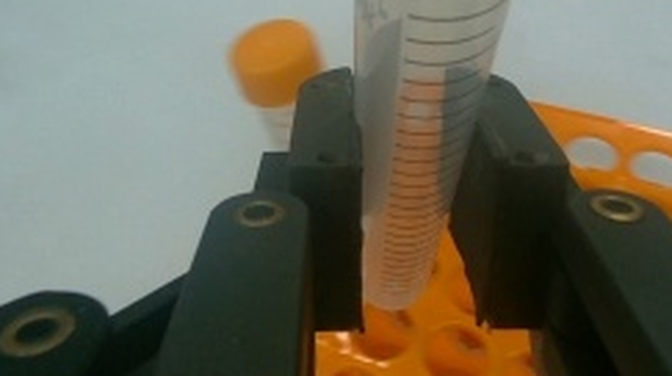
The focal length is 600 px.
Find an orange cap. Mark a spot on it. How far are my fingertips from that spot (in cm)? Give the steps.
Where the fingertips would meet: at (406, 161), depth ≈ 11.2 cm
Orange cap: at (275, 62), depth ≈ 13.6 cm
Ahead = object depth - fingertip depth = 13.6 - 11.2 = 2.4 cm
Right of the fingertips ≈ -2.8 cm
Down from the fingertips ≈ -2.1 cm
Straight-line distance = √(ahead² + right² + down²) = √(2.4² + (-2.8)² + (-2.1)²) = 4.2 cm
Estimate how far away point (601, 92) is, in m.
0.306
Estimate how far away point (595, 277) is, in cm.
6.6
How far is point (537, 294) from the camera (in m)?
0.082
